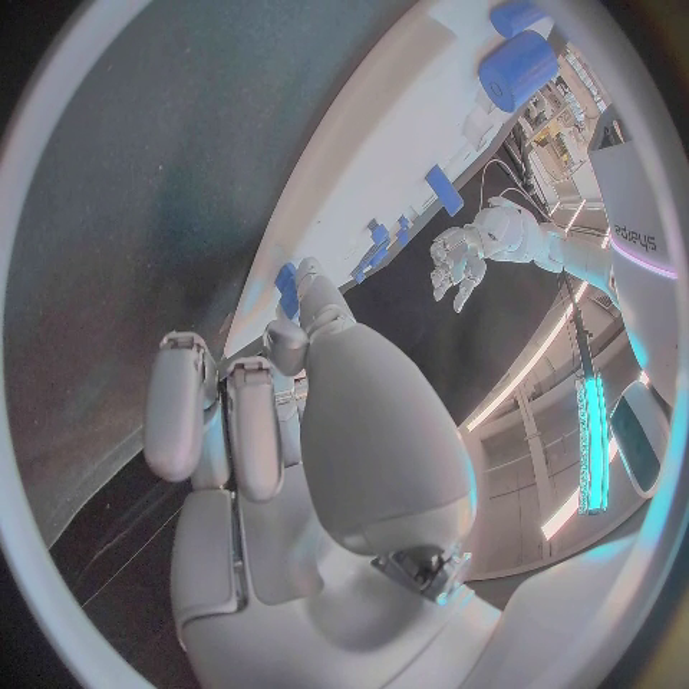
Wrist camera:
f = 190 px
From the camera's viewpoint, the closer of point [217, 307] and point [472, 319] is point [217, 307].
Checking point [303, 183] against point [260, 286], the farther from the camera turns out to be point [260, 286].
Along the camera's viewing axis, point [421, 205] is 25.8 cm out.
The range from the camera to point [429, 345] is 110.3 cm.
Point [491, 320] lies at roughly 102.1 cm from the camera.
